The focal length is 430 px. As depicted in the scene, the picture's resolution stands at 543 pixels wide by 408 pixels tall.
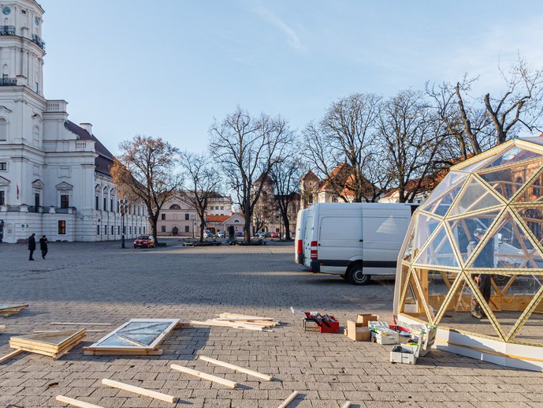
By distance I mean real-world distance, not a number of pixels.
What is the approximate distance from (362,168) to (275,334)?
31.2 meters

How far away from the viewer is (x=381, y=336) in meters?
7.07

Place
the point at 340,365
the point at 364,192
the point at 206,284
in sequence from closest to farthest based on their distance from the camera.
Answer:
the point at 340,365 → the point at 206,284 → the point at 364,192

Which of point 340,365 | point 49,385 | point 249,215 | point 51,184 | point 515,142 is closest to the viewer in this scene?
point 49,385

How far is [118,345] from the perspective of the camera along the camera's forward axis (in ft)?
20.7

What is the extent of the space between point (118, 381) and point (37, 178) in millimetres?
57201

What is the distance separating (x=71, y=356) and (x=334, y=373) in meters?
3.80

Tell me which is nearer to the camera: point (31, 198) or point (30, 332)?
point (30, 332)

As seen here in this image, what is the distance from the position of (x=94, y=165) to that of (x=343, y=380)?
194ft

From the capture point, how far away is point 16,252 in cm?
3300

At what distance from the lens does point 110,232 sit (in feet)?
224

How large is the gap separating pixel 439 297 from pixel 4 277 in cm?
1583

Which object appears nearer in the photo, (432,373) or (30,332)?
(432,373)

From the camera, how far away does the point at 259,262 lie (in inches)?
980

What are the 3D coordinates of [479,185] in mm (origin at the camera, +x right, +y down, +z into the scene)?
(3393, -311, 7368)

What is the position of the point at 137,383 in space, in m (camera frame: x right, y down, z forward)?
(-1.65, 2.18, 5.17)

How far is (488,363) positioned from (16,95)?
58.6 m

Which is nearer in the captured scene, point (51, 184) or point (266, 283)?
point (266, 283)

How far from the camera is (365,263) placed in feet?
47.6

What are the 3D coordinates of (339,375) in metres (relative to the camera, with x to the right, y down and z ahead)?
(0.86, 2.21, 5.67)

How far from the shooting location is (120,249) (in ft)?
132

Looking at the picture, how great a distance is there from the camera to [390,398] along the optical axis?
16.2 feet

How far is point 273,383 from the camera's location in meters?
5.31
